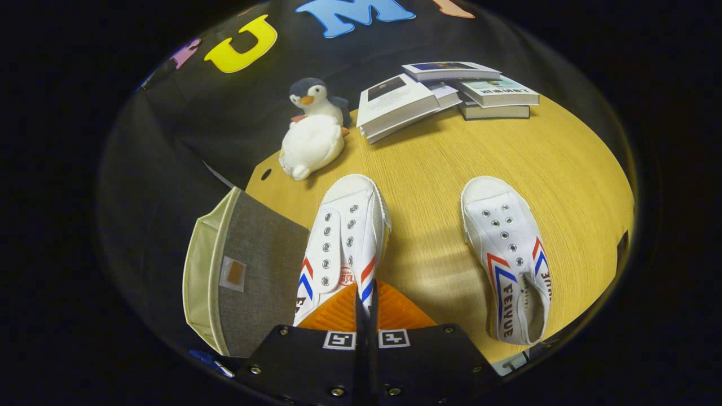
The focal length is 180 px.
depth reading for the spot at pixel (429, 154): 32 centimeters.
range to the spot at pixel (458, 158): 29 centimeters.
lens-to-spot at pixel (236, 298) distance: 15 centimeters.
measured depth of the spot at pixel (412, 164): 33 centimeters.
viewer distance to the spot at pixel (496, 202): 18 centimeters.
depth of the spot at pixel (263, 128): 64 centimeters.
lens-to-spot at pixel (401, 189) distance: 31 centimeters.
